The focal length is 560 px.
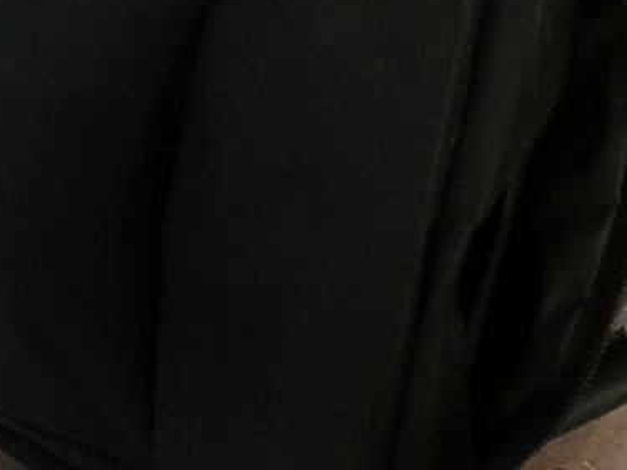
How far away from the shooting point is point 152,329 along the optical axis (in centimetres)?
18.1

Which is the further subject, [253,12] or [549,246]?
[253,12]

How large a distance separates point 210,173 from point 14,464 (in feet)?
0.97

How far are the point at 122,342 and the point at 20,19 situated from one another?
0.451ft

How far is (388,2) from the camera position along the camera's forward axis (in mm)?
119

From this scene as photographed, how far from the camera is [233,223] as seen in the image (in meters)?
0.15

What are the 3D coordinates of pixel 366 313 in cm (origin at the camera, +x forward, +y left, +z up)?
(12.1, -1.2, -1.7)

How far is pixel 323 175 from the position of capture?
0.418ft

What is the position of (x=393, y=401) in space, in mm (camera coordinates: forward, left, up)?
(118, -17, -36)

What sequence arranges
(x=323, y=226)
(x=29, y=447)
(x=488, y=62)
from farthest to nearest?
(x=29, y=447) > (x=323, y=226) > (x=488, y=62)

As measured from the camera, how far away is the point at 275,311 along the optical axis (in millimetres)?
138

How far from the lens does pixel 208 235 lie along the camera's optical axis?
0.508 feet

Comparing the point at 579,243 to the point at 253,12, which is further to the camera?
the point at 253,12

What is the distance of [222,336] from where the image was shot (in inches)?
5.96

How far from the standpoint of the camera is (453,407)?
0.12m

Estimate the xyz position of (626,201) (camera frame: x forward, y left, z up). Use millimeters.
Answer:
(116, -72, 7)

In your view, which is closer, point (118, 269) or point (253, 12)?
point (253, 12)

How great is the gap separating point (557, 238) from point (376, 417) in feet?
0.19

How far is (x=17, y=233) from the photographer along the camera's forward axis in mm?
198

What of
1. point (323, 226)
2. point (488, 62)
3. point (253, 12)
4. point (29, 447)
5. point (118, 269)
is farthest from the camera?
point (29, 447)

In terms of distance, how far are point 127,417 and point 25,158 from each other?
105mm

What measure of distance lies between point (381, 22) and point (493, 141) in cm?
3.8
